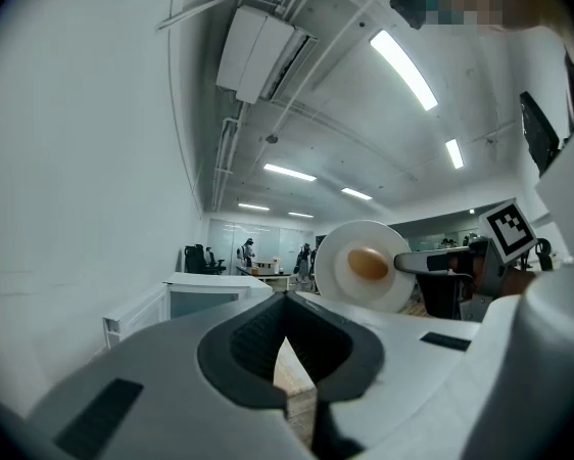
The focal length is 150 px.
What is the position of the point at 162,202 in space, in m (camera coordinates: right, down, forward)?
(-1.114, -0.227, 1.136)

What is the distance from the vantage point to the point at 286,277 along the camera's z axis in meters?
2.834

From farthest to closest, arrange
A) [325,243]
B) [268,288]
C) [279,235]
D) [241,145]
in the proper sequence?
1. [279,235]
2. [241,145]
3. [268,288]
4. [325,243]

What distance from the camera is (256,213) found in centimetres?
580.3

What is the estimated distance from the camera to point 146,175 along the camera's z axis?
726 millimetres

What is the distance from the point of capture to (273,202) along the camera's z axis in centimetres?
606.8

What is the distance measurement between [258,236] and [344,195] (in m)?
3.685

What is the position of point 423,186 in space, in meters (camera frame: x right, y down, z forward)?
(4.567, -1.358, 4.074)

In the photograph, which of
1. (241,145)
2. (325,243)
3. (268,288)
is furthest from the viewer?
(241,145)

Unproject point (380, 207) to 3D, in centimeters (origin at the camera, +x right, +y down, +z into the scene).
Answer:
(384.0, -89.4, 575.8)

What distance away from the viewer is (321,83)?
1595mm

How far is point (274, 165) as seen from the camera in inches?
109.53

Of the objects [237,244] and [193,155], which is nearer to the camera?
[193,155]

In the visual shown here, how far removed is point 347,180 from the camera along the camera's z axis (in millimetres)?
4664

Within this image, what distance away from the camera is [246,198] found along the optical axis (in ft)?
18.890

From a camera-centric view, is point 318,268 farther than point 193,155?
No

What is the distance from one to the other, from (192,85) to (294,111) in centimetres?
155.6

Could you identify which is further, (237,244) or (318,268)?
(237,244)

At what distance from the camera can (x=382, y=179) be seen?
425.7cm

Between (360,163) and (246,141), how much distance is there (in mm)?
2920

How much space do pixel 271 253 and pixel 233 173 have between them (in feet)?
10.413

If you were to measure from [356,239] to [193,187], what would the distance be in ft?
9.735

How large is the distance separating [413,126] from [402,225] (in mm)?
4427
